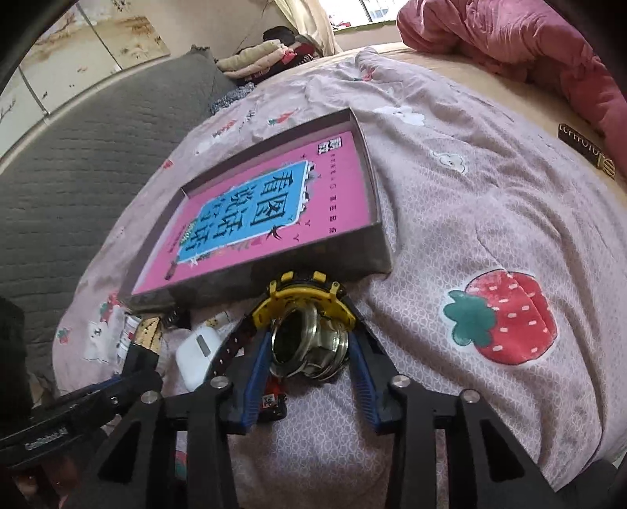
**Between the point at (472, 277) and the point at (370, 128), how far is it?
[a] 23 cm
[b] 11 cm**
a

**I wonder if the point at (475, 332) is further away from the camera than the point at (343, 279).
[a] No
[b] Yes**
a

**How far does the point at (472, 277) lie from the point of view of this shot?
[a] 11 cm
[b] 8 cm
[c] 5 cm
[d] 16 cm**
a

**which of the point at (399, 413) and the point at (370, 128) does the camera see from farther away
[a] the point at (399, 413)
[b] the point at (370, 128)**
b

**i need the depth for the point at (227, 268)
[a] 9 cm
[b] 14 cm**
b

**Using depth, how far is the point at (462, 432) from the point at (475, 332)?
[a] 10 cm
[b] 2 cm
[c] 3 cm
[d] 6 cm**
d

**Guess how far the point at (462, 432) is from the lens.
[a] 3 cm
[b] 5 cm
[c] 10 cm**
b

